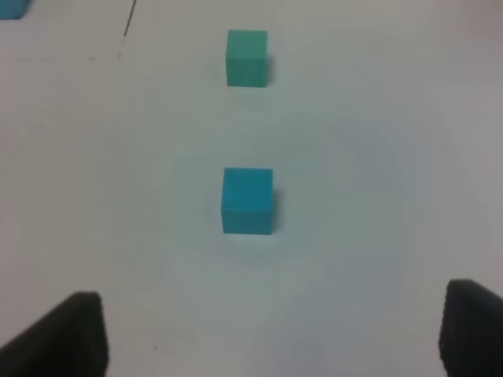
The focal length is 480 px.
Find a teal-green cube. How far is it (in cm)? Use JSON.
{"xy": [247, 45], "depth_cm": 48.4}
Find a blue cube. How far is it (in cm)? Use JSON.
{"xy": [247, 192], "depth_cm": 37.9}
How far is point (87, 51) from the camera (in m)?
0.534
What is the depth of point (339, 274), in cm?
38.4
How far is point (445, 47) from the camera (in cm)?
55.0
